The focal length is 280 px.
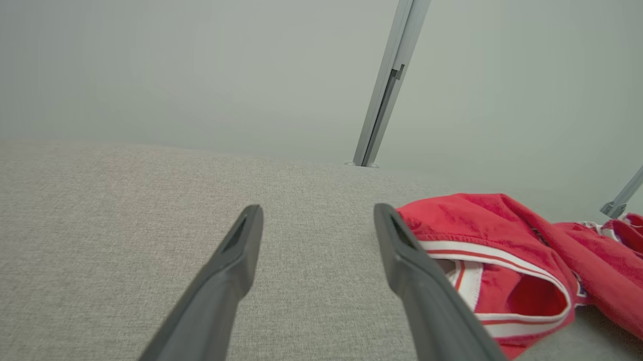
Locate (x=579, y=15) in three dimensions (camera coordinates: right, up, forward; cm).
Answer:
(60.3, 38.6, 61.1)

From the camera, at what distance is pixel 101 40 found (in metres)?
0.515

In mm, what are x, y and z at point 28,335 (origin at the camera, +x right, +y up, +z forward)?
(-162, -86, 149)

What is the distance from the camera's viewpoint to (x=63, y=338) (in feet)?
0.498

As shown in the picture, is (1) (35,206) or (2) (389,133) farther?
(2) (389,133)

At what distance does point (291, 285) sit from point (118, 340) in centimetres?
10.7

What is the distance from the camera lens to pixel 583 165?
2.794 feet

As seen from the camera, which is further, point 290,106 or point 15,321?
point 290,106

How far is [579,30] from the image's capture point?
62.9 centimetres

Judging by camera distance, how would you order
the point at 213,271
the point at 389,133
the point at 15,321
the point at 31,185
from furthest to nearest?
the point at 389,133
the point at 31,185
the point at 15,321
the point at 213,271

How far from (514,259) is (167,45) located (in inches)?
25.27

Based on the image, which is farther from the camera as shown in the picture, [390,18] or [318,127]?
[318,127]

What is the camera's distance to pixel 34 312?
0.523ft

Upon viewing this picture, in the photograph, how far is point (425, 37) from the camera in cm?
60.8

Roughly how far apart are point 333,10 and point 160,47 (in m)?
0.347

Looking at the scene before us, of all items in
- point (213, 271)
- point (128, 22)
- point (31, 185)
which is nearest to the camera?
point (213, 271)

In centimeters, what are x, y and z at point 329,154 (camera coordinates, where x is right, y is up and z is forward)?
(2.1, 6.6, 72.0)

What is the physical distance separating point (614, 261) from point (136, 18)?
762 millimetres

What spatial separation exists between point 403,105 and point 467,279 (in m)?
0.555

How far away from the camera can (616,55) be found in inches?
26.34

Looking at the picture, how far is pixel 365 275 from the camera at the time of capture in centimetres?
23.2

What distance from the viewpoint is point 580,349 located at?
211 millimetres

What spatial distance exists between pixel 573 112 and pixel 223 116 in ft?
3.033
